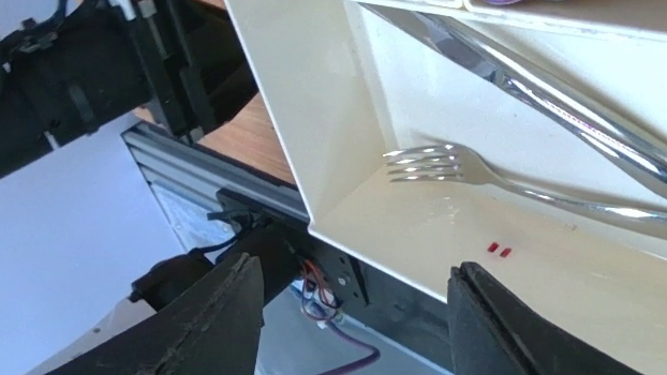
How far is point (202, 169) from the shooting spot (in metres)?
0.728

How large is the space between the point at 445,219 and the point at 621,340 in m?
0.122

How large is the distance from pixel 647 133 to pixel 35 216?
2.368 feet

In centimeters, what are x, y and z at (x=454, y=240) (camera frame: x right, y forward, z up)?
(6.7, 38.0, -2.9)

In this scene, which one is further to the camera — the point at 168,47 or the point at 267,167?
the point at 267,167

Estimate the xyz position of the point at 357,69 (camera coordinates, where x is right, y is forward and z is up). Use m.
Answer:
(0.015, 0.407, 0.070)

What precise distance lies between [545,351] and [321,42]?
31.2cm

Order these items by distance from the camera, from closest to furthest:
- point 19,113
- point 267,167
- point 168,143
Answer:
point 19,113 < point 267,167 < point 168,143

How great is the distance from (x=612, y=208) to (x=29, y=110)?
0.289m

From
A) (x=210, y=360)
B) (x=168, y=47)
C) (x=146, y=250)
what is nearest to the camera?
(x=210, y=360)

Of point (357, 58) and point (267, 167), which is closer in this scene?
point (357, 58)

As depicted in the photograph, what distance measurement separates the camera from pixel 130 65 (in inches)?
14.26

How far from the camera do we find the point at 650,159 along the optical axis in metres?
0.293

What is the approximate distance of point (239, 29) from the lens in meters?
0.344

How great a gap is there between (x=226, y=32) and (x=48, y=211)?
0.527 meters

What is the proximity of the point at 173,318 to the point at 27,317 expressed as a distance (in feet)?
2.731

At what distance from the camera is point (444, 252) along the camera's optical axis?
0.376m

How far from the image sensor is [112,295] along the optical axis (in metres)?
0.908

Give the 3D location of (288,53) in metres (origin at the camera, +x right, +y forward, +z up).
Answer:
(-0.023, 0.368, 0.072)

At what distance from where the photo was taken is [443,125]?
390 mm

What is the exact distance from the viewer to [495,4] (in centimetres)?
22.0

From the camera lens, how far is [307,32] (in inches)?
14.70

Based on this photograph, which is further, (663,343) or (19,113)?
(19,113)
